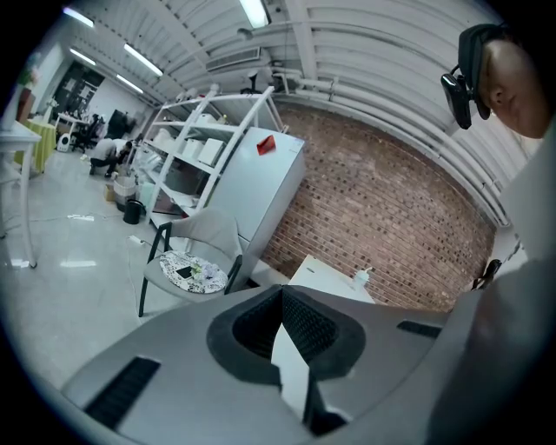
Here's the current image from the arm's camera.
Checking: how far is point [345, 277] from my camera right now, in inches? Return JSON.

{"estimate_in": 42.9}

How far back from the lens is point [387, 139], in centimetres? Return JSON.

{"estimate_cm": 127.0}

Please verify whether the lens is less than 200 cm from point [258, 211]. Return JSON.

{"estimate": true}

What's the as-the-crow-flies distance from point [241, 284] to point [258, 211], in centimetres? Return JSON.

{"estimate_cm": 95.8}

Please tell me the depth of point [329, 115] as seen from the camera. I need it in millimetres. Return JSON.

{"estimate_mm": 1503}

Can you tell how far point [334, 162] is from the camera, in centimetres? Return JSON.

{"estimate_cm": 144.3}

